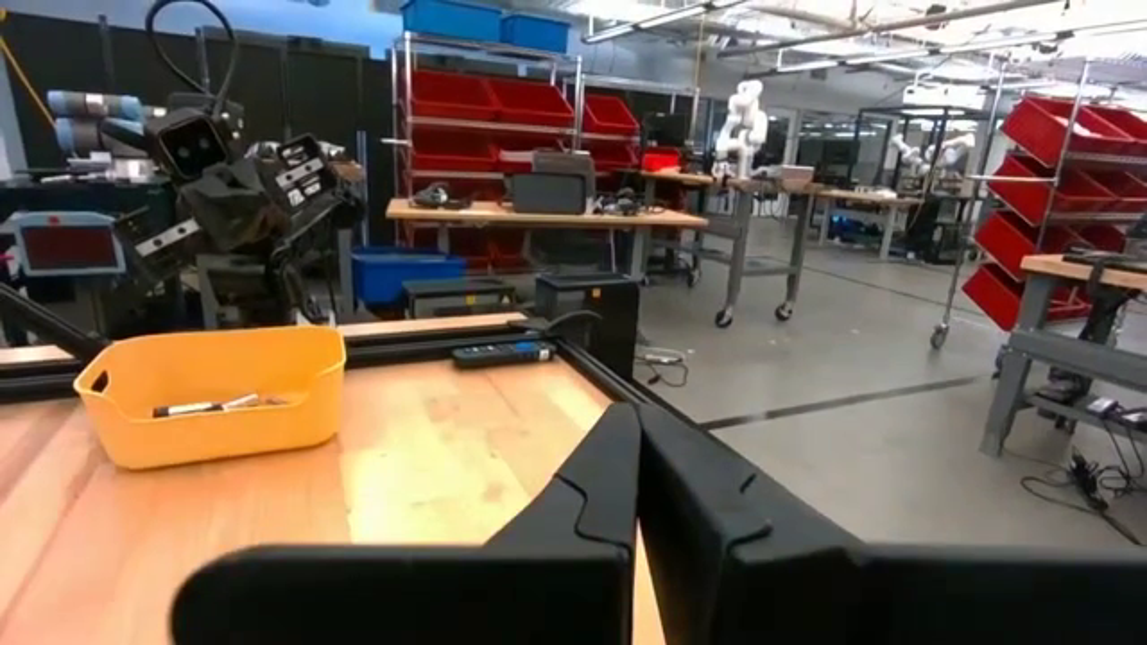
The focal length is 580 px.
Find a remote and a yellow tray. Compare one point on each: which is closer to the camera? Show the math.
Remote: pixel (531, 350), depth ≈ 76.9 cm
Yellow tray: pixel (280, 364), depth ≈ 61.5 cm
Comparison: 61.5 < 76.9
Closer: yellow tray
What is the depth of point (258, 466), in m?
0.499
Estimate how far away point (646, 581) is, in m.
0.395
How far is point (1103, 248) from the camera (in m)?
3.214
